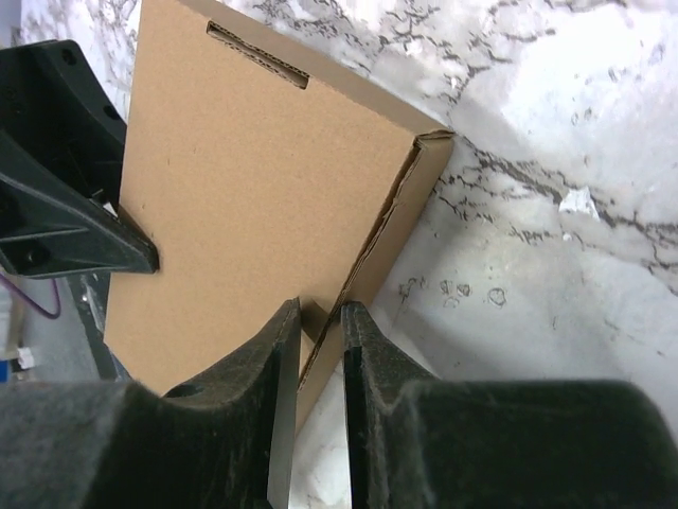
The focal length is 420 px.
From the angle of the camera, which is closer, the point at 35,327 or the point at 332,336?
the point at 332,336

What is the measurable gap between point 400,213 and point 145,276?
5.67 inches

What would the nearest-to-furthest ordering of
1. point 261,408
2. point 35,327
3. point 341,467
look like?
1. point 261,408
2. point 341,467
3. point 35,327

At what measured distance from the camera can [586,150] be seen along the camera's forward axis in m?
0.114

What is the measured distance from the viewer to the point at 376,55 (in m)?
0.160

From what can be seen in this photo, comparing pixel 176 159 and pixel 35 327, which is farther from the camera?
pixel 35 327

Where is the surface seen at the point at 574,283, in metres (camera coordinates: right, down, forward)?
(0.067, 0.008, 0.119)

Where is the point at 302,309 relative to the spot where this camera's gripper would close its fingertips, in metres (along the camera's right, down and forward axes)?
(-0.008, 0.001, 0.006)

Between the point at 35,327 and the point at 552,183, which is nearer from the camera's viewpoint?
the point at 552,183

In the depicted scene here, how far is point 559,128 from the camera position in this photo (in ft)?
0.386

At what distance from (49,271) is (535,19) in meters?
0.241

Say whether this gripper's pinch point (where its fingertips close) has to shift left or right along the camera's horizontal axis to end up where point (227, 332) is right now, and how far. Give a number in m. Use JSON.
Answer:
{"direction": "left", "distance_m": 0.044}

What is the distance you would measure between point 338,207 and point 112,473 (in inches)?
4.36

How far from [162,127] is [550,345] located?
170 mm

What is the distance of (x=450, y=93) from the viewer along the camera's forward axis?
0.460ft

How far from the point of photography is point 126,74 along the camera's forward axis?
337mm

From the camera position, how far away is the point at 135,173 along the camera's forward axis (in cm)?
19.6

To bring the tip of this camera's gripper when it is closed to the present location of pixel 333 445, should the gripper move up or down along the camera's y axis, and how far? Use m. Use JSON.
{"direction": "down", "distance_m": 0.072}

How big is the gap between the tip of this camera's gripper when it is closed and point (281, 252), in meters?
0.025

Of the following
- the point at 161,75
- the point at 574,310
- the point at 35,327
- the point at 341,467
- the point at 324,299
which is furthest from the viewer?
the point at 35,327

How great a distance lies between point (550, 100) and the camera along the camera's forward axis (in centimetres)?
11.9

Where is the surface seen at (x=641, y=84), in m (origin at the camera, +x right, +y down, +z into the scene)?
(0.076, -0.043, 0.104)

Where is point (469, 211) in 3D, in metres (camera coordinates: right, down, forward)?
(0.043, -0.015, 0.139)

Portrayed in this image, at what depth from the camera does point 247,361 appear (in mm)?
90

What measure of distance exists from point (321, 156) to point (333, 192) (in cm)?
1.2

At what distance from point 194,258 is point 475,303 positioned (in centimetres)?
12.1

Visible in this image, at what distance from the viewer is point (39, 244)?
0.714ft
